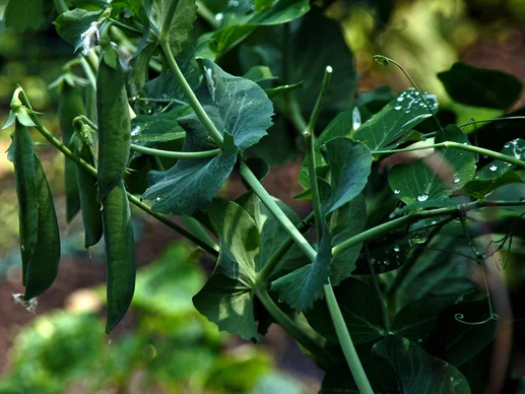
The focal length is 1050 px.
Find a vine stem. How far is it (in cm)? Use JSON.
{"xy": [93, 173], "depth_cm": 47.5}
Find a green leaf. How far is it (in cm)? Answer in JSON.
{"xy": [232, 121], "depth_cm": 48.0}
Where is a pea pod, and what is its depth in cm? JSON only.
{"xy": [25, 192], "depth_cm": 46.4}
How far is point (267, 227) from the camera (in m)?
0.53
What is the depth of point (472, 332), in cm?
49.6
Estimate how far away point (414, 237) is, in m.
0.50
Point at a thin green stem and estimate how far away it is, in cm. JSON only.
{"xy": [192, 96], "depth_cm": 45.7}
